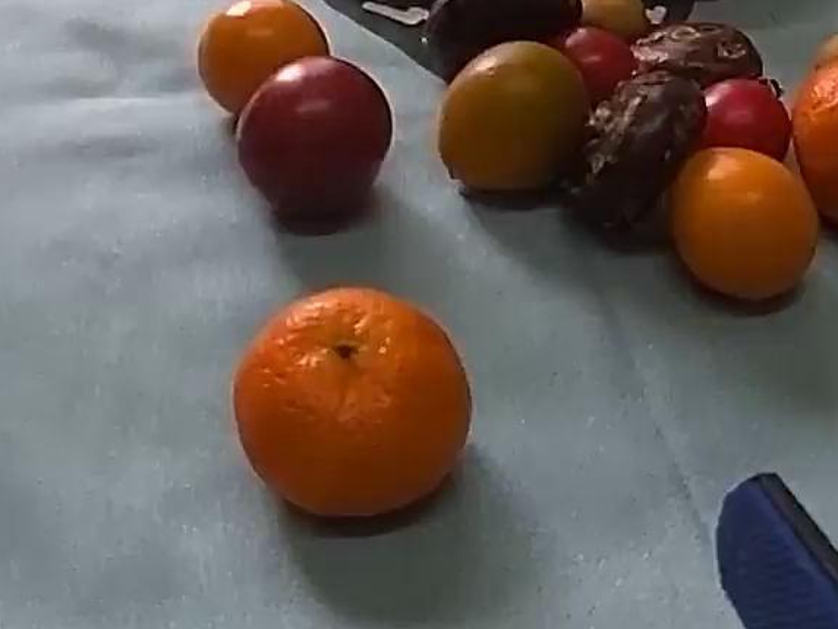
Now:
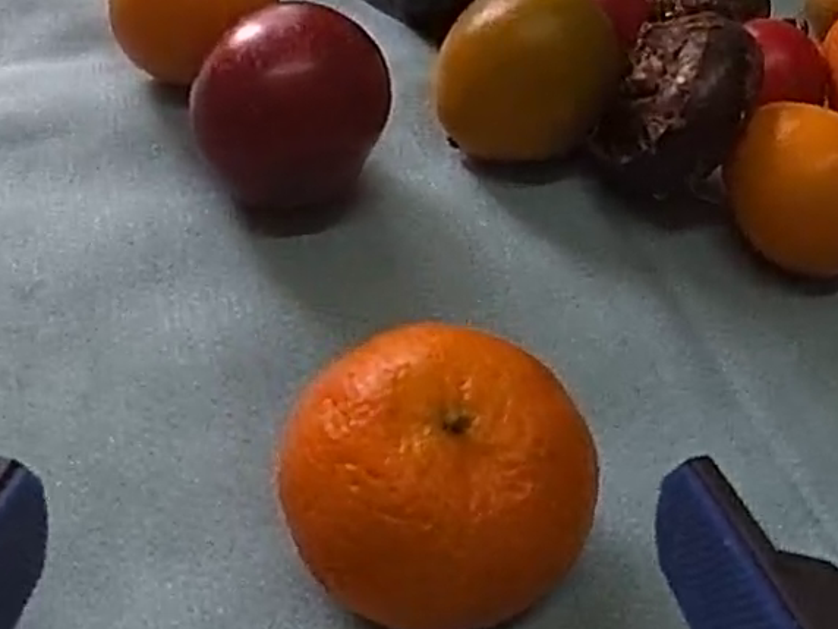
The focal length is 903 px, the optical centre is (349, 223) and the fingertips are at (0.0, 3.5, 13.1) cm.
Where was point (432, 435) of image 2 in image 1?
[327, 355]
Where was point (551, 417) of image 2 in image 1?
[421, 356]
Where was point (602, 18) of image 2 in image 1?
[575, 75]
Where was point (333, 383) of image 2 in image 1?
[278, 320]
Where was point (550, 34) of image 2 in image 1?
[526, 87]
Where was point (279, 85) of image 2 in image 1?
[301, 119]
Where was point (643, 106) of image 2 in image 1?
[592, 147]
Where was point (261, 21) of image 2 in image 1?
[296, 69]
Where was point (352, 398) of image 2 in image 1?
[282, 328]
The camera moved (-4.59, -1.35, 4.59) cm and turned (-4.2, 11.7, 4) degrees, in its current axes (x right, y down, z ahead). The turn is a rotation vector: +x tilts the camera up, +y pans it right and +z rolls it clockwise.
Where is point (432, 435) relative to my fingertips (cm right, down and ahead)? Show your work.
In image 1: (327, 355)
Lens distortion: small
Corrected for the turn = (327, 355) rotated by (4.2, -11.7, -4) degrees = (147, 298)
Disparity in x = 147 - 432 = -285 px
Pixels from centre = 147 - 349 = -202 px
Depth = (focal length * move right - pixels from centre * move ahead) / disparity = (903 * (-4.59) - (-202) * 4.59) / (-285) = (-4144.77 - (-927.18)) / (-285) = -3217.59 / (-285) = 11.3 cm
Right of the camera = (x - centre x) * depth / focal length = (432 - 349) * 11.3 / 903 = 1.0 cm
Down from the camera = (y - centre y) * depth / focal length = (435 - 223) * 11.3 / 903 = 2.7 cm
Offset = (right, down, depth) - fingertips = (1.0, 2.7, 11.3) - (0.0, 3.5, 13.1) = (1.0, -0.8, -1.8) cm
If I closed now, would that point be between the fingertips? maybe
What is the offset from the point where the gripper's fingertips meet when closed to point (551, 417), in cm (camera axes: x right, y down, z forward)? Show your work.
In image 1: (421, 356)
Lens distortion: small
Corrected for the turn = (421, 356) rotated by (4.2, -11.7, -4) degrees = (243, 290)
Disparity in x = 243 - 551 = -308 px
Pixels from centre = 243 - 349 = -106 px
Depth = (focal length * move right - pixels from centre * move ahead) / disparity = (903 * (-4.59) - (-106) * 4.59) / (-308) = (-4144.77 - (-486.54)) / (-308) = -3658.23 / (-308) = 11.9 cm
Right of the camera = (x - centre x) * depth / focal length = (551 - 349) * 11.9 / 903 = 2.7 cm
Down from the camera = (y - centre y) * depth / focal length = (417 - 223) * 11.9 / 903 = 2.6 cm
Offset = (right, down, depth) - fingertips = (2.7, 2.6, 11.9) - (0.0, 3.5, 13.1) = (2.7, -0.9, -1.2) cm
If I closed now, would that point be between the fingertips? maybe
